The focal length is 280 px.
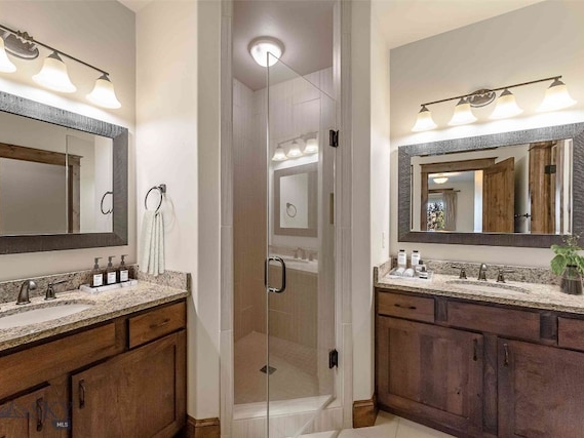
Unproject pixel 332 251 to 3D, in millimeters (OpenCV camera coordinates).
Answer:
(264, 221, 1905)

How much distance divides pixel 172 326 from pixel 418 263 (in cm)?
185

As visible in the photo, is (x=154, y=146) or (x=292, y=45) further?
(x=292, y=45)

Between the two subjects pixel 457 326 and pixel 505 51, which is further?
pixel 505 51

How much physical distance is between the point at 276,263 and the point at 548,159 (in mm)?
2022

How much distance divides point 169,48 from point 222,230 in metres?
1.25

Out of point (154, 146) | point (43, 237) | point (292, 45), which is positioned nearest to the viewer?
point (43, 237)

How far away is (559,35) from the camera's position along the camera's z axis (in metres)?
2.02

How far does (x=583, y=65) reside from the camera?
6.44 ft

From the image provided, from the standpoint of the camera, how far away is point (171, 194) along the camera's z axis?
177cm

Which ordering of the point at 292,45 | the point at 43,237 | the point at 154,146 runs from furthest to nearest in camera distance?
the point at 292,45 > the point at 154,146 > the point at 43,237

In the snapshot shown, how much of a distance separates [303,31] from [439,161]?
1501 mm

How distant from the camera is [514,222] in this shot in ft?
6.99

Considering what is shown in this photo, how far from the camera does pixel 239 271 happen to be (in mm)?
2206

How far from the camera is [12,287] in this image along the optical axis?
141cm

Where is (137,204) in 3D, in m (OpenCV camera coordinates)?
(-1.14, -0.11, 1.99)

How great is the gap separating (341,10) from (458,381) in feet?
8.22

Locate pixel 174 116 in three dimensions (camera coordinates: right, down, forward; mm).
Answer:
(-752, -656, 1756)

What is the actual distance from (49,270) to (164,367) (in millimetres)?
893

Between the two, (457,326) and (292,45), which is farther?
(292,45)

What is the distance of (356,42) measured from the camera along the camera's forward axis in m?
1.92

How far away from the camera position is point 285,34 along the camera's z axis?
2.20 meters

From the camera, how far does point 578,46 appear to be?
1.98 metres
